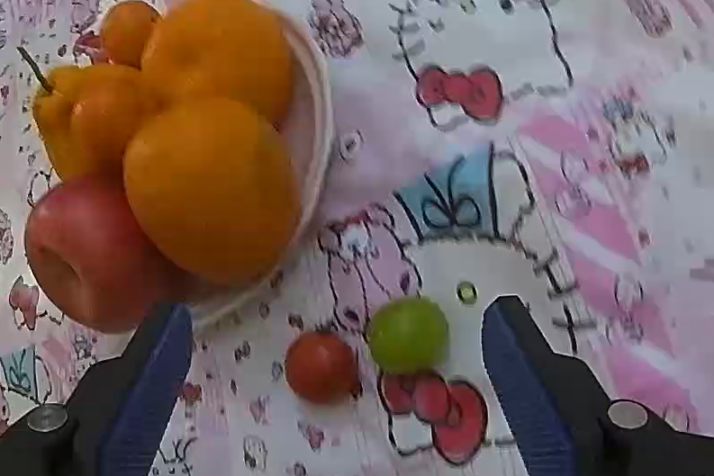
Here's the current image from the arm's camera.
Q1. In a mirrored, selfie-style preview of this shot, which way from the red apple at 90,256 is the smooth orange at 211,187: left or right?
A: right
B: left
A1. B

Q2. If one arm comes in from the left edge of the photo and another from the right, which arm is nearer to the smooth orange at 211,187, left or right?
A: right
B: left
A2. B

